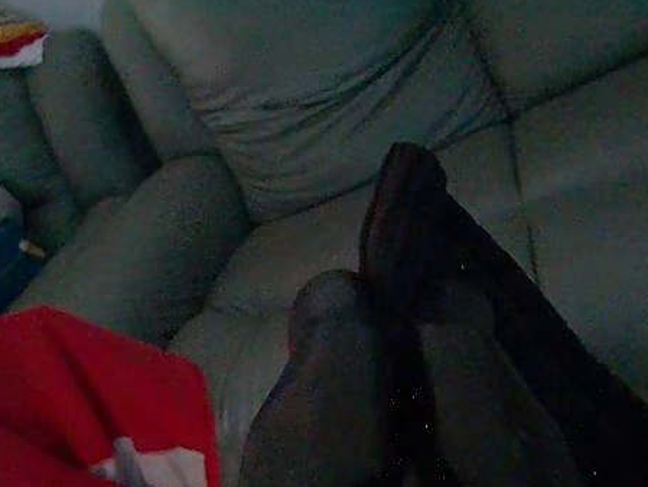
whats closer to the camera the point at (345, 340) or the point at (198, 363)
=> The point at (345, 340), it seems.
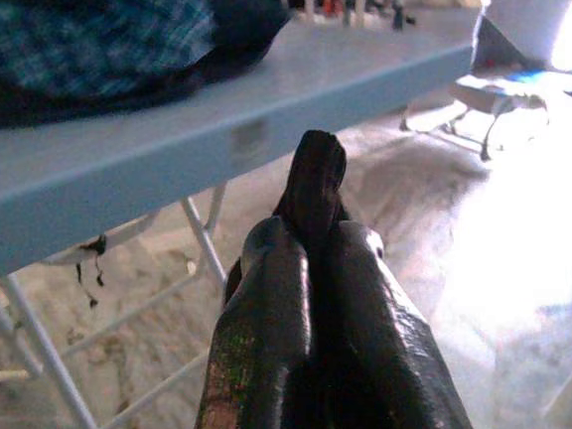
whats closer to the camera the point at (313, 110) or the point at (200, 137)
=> The point at (200, 137), it seems.
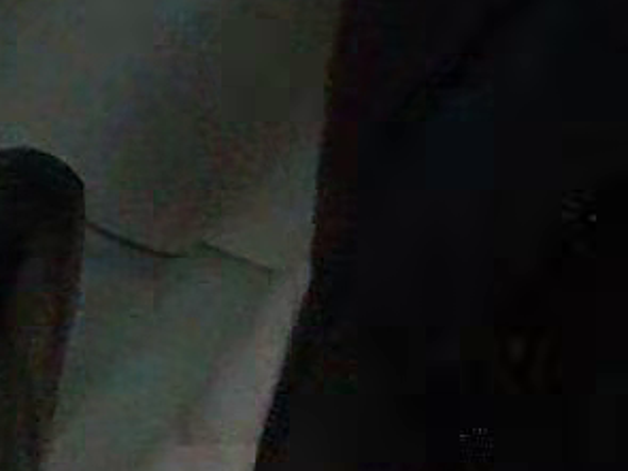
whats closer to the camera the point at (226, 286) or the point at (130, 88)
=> The point at (130, 88), it seems.
